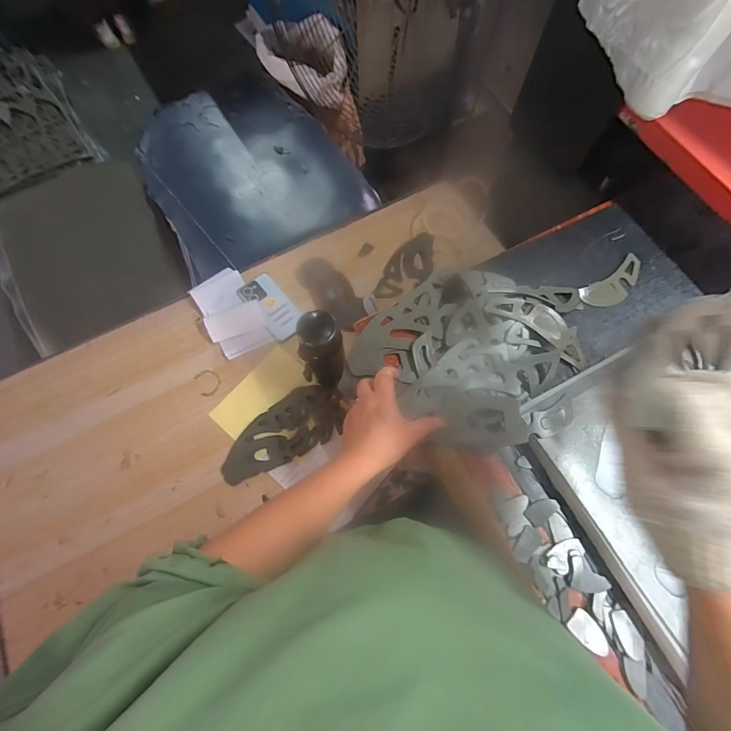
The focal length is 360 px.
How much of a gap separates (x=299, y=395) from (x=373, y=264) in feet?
1.151

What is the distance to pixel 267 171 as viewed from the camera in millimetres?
1240

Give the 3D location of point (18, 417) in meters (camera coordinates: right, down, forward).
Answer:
(-0.706, 0.107, 0.740)

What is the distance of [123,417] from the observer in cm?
74.7

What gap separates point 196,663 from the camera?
0.626ft

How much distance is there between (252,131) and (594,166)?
1159 millimetres

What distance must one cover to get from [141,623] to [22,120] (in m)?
2.627

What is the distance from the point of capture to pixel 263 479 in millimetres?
704

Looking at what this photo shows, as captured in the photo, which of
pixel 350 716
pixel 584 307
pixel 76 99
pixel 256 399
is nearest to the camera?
pixel 350 716

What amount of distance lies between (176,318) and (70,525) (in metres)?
0.453

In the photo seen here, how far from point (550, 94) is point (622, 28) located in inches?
13.46

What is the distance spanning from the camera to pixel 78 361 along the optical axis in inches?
30.92

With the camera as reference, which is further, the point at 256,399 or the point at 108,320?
the point at 108,320

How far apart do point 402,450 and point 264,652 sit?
9.40 inches

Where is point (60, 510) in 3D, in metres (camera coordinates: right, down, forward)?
(-0.584, 0.277, 0.696)

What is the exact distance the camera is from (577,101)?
0.587 meters

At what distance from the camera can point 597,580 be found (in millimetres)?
412

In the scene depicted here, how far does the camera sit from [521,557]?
0.419m

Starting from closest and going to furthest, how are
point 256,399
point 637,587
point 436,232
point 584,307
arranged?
point 637,587, point 584,307, point 256,399, point 436,232

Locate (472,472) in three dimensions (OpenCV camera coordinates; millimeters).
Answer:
(132, 132, 447)

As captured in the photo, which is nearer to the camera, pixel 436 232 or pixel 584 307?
pixel 584 307

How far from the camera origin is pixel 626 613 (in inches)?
15.89

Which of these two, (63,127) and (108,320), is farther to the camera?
(63,127)
